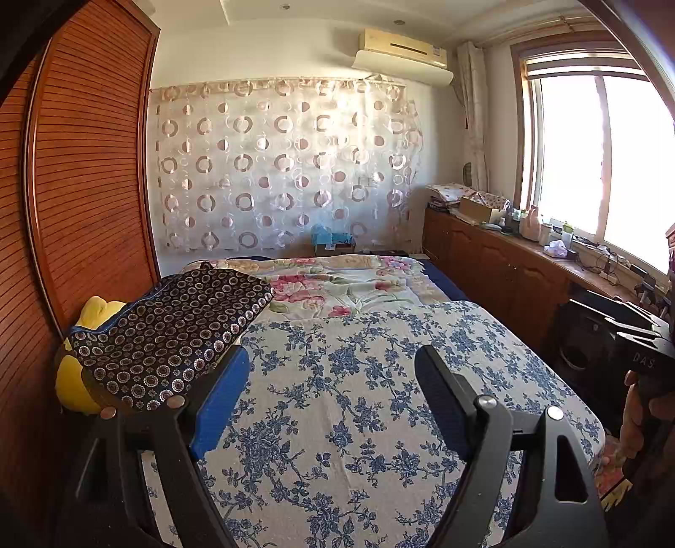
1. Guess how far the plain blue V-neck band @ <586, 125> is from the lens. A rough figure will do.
I don't see the plain blue V-neck band anywhere in the frame.
2. Locate the blue floral cloth and estimate the distance from the camera (feet).
<359, 380>, 1 ft
